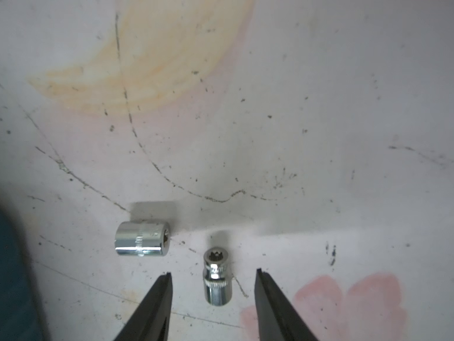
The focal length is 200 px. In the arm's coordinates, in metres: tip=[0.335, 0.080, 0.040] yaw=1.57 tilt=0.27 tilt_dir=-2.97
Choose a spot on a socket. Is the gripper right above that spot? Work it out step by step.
Socket: at (215, 281)
Spot straight below the gripper: (213, 266)
Gap right in the image ≈ 0.001 m
Gap up in the image ≈ -0.008 m
Image right, in the arm's axes = (cos(yaw), sin(yaw)) = (cos(1.57), sin(1.57)) = (0.001, 1.000)
Image up, in the arm's axes = (-sin(yaw), cos(yaw)) = (-1.000, 0.001)
Move = gap right × image right + gap up × image up = 0.001 × (0.001, 1.000) + (-0.008) × (-1.000, 0.001) = (0.008, 0.001) m
New position = tip + move = (0.335, 0.080) + (0.008, 0.001) = (0.343, 0.081) m
Distance to move = √(0.008² + 0.001²) = 0.008 m
Lined up (within 0.02 m)? 0.008 < 0.02, so yes
